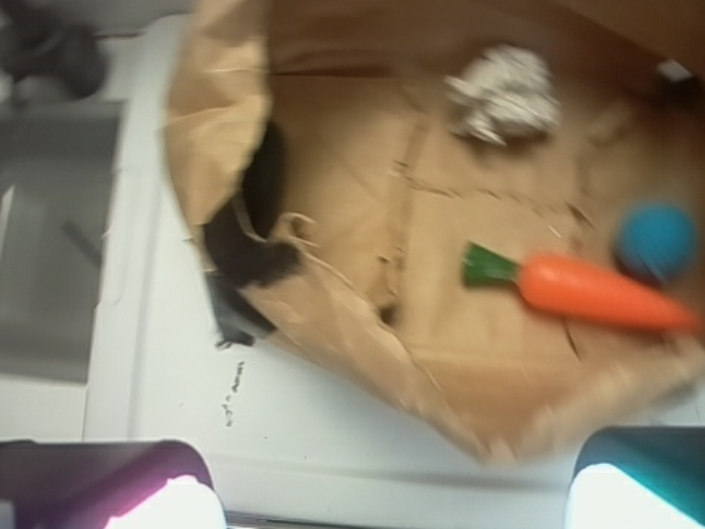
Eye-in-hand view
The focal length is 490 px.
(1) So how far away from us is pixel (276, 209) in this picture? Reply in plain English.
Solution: Around 27.5 cm.
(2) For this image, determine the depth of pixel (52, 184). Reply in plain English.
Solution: Approximately 34.0 cm.
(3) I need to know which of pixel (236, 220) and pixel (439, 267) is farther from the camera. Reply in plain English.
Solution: Probably pixel (439, 267).
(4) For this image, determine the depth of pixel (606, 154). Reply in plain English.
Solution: About 26.6 cm from the camera.
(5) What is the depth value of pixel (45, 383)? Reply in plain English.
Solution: 30.3 cm, roughly.
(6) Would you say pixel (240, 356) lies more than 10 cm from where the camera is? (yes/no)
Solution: yes
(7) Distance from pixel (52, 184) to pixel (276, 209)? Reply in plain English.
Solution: Best guess: 17.9 cm.
